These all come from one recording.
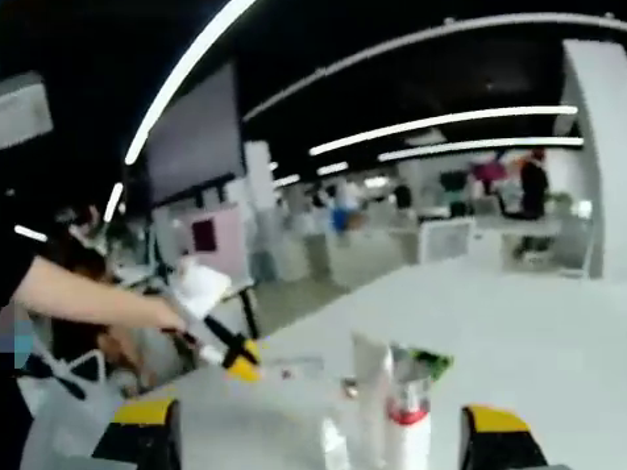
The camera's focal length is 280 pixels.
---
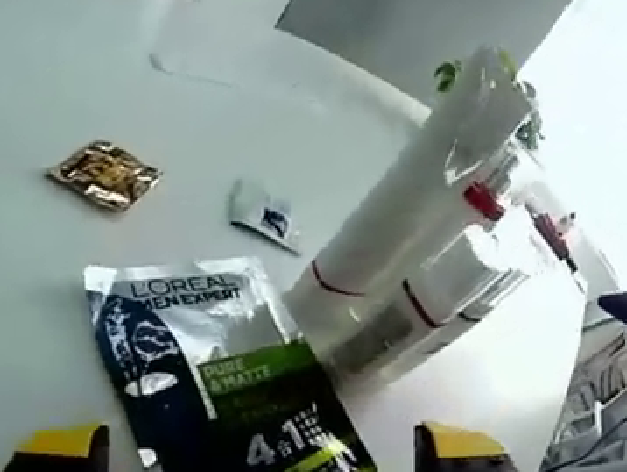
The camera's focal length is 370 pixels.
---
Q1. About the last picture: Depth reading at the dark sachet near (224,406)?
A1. 0.160 m

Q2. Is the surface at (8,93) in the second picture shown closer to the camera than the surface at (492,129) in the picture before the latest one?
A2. yes

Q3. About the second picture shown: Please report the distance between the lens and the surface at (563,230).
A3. 1.314 m

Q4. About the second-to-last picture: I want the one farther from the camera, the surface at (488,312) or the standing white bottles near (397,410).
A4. the surface at (488,312)

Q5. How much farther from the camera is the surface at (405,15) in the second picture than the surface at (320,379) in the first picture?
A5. 2.091 m

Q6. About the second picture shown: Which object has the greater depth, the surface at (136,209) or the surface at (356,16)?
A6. the surface at (356,16)

